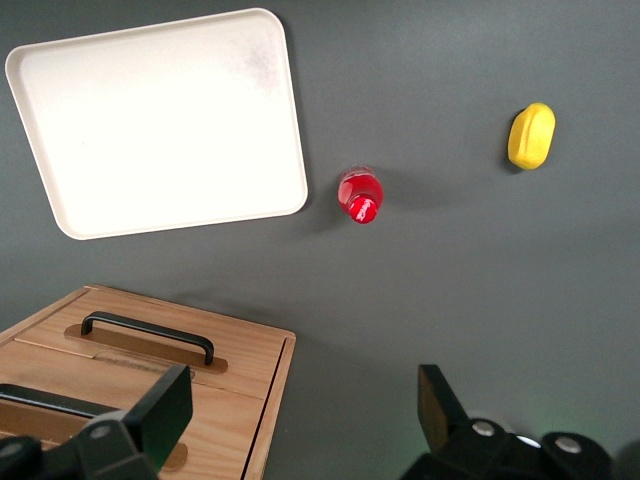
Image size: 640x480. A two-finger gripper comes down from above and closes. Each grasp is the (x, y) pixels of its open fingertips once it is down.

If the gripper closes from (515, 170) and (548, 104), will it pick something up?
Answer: Yes

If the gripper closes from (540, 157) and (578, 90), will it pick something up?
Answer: No

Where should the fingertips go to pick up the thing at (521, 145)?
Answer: [[523, 171], [531, 100]]

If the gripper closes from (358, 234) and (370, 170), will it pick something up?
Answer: Yes

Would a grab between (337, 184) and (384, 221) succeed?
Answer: Yes

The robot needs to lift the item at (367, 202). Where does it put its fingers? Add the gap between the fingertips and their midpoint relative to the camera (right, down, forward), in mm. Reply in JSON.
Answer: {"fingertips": [[330, 196], [390, 205]], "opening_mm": 62, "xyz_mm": [37, -40, 397]}

